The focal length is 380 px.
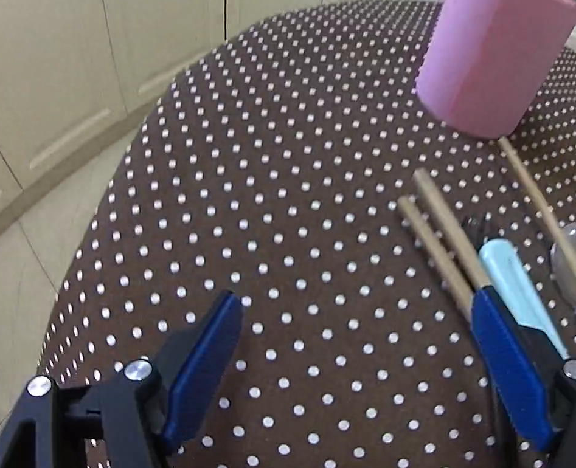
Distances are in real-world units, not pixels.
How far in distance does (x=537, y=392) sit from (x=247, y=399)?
0.098 meters

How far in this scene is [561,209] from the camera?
181 millimetres

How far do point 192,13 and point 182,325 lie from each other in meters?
1.131

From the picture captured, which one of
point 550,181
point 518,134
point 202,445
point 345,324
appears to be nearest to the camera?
point 202,445

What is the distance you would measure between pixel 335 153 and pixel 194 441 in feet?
0.505

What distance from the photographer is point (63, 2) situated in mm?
645

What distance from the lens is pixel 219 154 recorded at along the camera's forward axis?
0.628ft

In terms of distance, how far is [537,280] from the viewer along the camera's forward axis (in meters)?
0.156

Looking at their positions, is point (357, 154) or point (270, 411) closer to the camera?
point (270, 411)

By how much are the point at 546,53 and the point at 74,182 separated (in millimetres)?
1172

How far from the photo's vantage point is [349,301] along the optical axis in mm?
151

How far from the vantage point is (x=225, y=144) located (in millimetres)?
195

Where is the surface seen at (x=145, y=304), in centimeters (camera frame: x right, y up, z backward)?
(-6.0, -3.0, -14.6)

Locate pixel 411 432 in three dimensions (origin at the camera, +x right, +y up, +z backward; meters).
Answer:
(0.043, -0.077, -0.122)

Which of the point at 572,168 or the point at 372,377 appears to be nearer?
the point at 372,377

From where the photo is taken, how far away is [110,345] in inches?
5.36

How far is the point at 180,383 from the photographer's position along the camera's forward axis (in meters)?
0.080

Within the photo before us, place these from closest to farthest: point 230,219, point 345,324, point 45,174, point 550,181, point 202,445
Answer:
point 202,445, point 345,324, point 230,219, point 550,181, point 45,174

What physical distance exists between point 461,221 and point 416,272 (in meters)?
0.041

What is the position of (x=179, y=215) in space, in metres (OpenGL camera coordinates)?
(-0.051, 0.008, -0.170)

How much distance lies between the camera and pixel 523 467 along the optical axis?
4.32 inches

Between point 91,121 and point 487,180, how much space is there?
108.7 cm

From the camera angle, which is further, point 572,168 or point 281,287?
point 572,168
